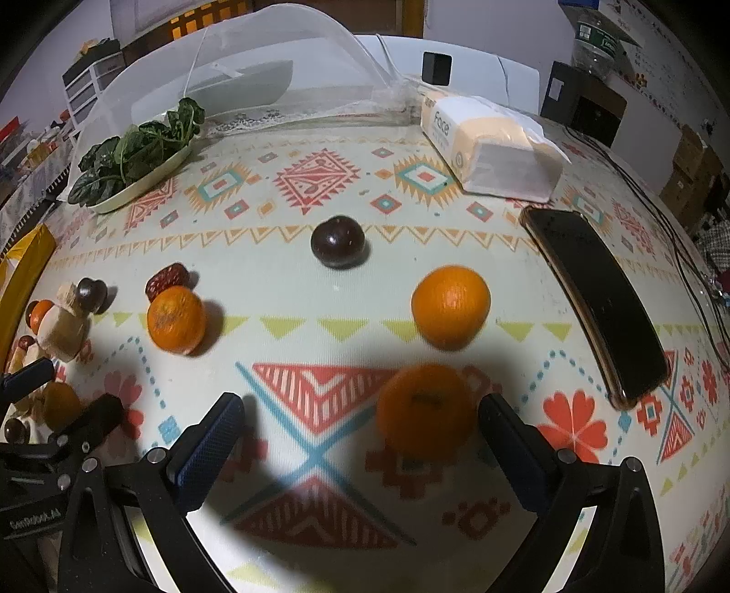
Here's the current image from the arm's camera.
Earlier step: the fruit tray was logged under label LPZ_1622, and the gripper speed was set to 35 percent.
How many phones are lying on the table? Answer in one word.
One
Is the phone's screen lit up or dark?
The phone's screen is dark.
what depth is the tissue pack at pixel 487,145 at
Answer in centimetres. Round it. Reply in plain English.
The depth is 16 cm.
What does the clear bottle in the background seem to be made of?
Clear plastic
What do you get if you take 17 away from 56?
Taking 17 away from 56 leaves 39.
Which object has the greater depth, the orange at pixel 426,410 or the plum at pixel 337,246? Reply in plain English.
the plum
At what distance from the camera does the black phone at pixel 598,297 appear? Answer in centimetres. Round it. Reply in plain English.
13 cm from the camera.
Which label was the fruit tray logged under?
The fruit tray was logged under label LPZ_1622.
